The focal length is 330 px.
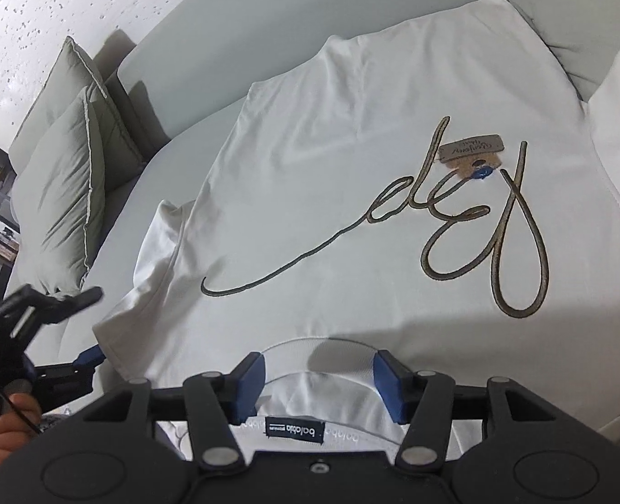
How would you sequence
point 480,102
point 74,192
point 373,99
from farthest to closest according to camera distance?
point 74,192 > point 373,99 > point 480,102

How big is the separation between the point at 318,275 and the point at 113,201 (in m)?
0.720

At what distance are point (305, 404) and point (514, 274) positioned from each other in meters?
0.115

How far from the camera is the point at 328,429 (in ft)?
0.444

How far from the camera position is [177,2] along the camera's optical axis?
0.527m

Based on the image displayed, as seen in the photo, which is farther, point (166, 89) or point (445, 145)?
point (166, 89)

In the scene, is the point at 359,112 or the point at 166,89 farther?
the point at 166,89

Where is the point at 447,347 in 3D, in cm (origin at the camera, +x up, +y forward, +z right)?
(-4.1, 13.4, 6.0)

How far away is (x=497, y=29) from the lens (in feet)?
0.868

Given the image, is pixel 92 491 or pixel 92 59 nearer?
pixel 92 491

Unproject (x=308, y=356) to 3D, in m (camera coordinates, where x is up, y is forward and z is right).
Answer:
(-0.053, 0.169, -0.001)

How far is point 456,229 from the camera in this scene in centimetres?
16.9

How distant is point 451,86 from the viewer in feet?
0.823

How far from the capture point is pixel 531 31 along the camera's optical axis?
238 mm

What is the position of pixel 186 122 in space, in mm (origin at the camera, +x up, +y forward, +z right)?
(284, 663, -265)

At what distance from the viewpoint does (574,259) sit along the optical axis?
12.0 cm

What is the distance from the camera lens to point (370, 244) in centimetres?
19.7

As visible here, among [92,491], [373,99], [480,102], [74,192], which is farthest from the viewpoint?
[74,192]

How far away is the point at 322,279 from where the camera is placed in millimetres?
201

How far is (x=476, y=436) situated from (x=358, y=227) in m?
0.144

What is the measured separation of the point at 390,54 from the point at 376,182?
0.704 feet

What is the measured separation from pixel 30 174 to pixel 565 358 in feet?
3.382

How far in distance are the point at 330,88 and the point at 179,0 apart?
0.478 metres
